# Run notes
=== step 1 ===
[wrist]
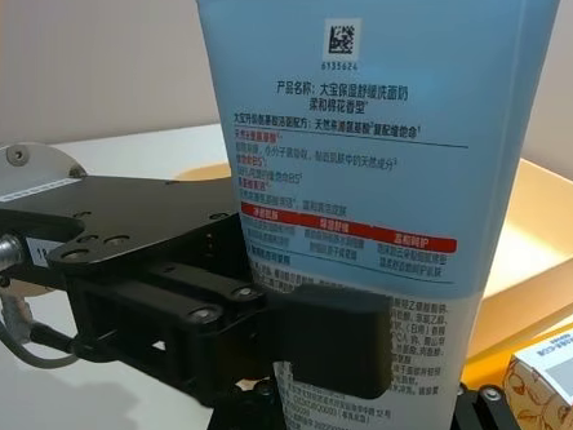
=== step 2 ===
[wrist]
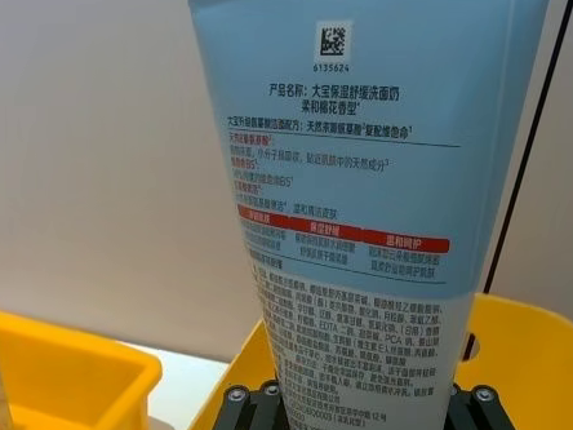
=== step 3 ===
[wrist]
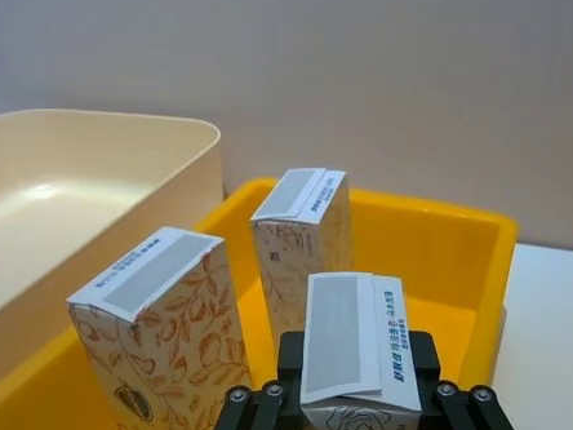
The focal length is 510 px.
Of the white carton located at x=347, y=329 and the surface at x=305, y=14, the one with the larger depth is the surface at x=305, y=14.
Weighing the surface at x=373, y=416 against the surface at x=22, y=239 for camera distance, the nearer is the surface at x=373, y=416.
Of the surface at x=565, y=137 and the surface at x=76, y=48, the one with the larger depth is the surface at x=76, y=48.
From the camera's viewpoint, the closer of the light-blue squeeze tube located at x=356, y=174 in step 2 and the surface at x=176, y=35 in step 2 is the light-blue squeeze tube located at x=356, y=174 in step 2.
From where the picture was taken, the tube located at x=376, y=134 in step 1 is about 9 centimeters away.
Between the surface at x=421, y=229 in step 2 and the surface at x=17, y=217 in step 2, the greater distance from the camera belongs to the surface at x=17, y=217 in step 2.
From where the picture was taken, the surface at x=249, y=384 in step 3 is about 26 centimeters away.
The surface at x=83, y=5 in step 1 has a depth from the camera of 66 centimeters.
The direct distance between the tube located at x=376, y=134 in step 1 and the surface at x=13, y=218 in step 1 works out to 13 centimeters.
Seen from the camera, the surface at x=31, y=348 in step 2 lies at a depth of 35 centimeters.
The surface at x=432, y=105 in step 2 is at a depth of 9 centimeters.
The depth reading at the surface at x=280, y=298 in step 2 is 12 centimeters.
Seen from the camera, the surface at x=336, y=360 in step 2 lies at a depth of 12 centimeters.
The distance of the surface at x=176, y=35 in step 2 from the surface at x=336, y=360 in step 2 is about 29 centimeters.
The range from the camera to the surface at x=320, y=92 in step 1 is 9 centimeters.
